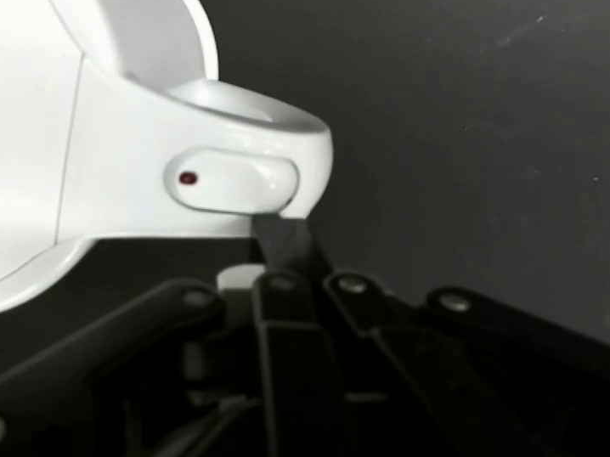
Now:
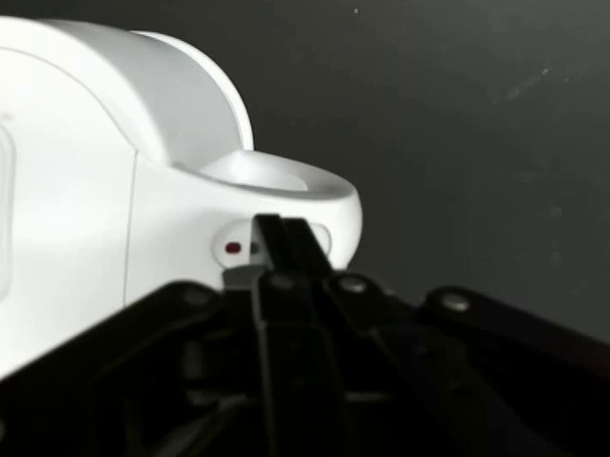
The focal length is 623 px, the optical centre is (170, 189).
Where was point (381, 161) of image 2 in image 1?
[358, 104]
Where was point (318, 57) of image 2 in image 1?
out of view
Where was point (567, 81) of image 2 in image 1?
[565, 32]
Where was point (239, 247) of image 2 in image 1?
[195, 178]
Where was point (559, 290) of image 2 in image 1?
[524, 254]
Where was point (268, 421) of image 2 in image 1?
on the gripper
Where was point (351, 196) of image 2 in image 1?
[324, 134]
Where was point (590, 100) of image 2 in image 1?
[586, 56]
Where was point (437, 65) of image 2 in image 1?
[430, 3]
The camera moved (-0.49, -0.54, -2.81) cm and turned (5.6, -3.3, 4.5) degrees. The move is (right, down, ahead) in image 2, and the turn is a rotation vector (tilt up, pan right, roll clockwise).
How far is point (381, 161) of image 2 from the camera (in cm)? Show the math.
Match in image 1: (358, 104)
Lens distortion: small
Without the rotation = (358, 104) rotated by (-5.6, 3.3, -4.5) degrees = (391, 148)
Shift in y = 148 − 161 = -13 px
Pixels from centre = 148 − 189 = -41 px
Depth = (focal length × move down − pixels from centre × move ahead) / shift = (623 × (-0.54) − (-41) × (-2.81)) / (-13) = (-336.42 − 115.21) / (-13) = -451.63 / (-13) = 34.7 cm
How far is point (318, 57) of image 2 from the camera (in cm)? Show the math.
Match in image 1: out of view, so can't triangulate
Depth by eye ≈ 33.9 cm
